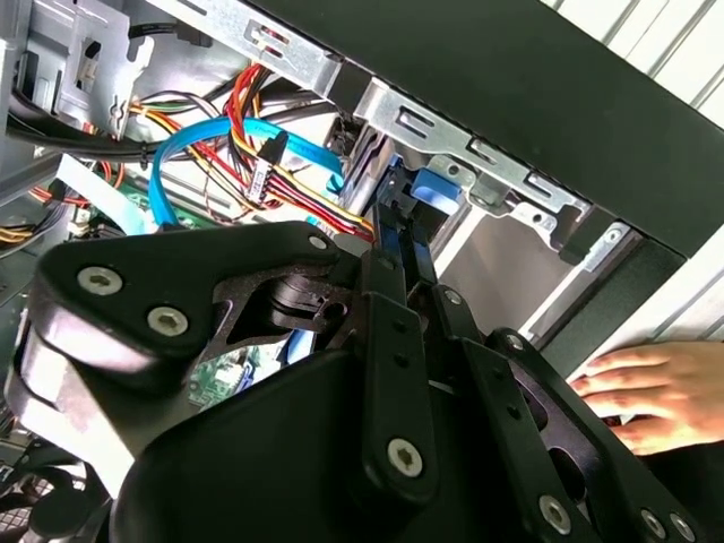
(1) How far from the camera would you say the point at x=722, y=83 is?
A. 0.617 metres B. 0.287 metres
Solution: B.
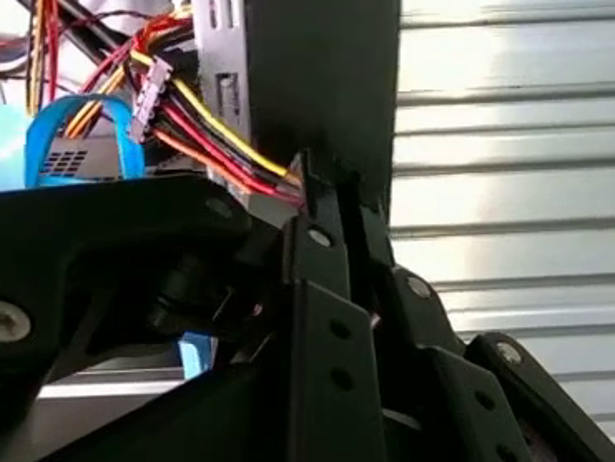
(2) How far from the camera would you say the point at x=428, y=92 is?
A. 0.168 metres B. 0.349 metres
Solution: B.
